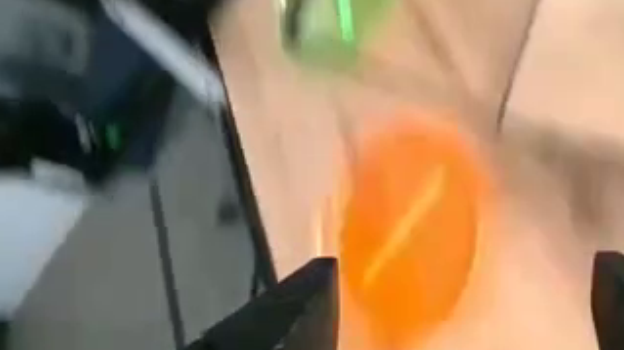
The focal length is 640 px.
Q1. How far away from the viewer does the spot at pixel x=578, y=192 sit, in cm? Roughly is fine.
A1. 33

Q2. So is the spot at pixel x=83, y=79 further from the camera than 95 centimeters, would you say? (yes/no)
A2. yes

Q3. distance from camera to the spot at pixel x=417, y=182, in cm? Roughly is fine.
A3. 42

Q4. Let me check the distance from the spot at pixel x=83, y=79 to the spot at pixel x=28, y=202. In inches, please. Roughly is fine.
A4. 56

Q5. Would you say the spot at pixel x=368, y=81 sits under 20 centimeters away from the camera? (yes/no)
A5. no

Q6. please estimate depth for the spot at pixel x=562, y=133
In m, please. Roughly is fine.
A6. 0.30

